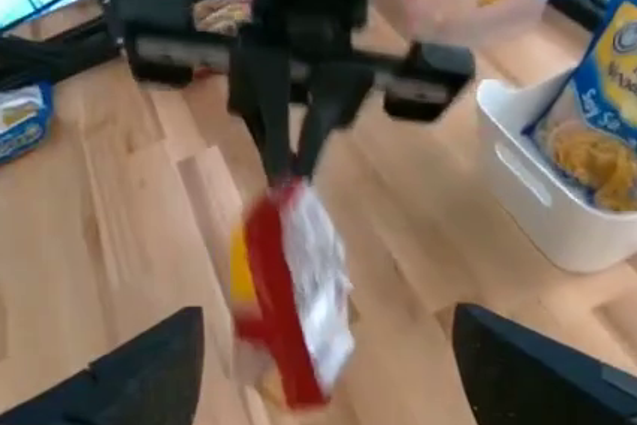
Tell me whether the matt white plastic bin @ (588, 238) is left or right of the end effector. right
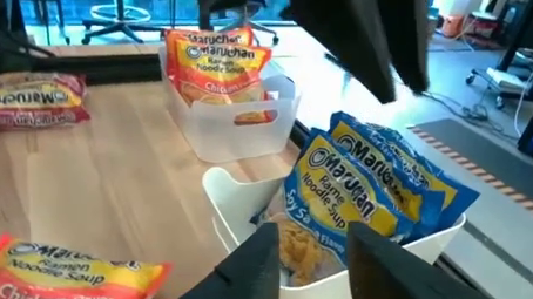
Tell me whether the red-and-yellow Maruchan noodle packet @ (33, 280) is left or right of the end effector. left
